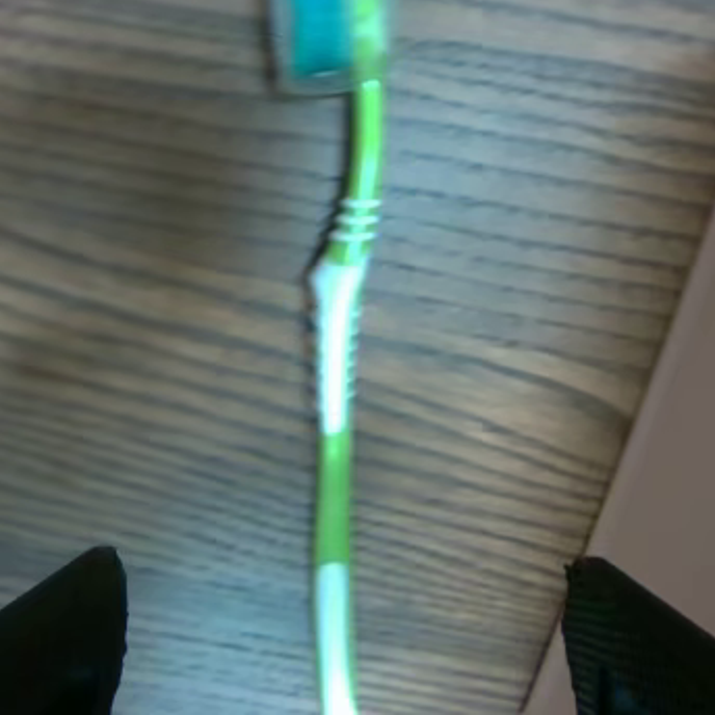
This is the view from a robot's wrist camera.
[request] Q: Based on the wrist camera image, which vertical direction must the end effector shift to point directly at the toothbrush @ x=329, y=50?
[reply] up
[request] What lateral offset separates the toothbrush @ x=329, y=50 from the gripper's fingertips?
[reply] 0.4 cm left
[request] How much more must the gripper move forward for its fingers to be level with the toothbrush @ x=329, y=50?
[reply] 8.2 cm
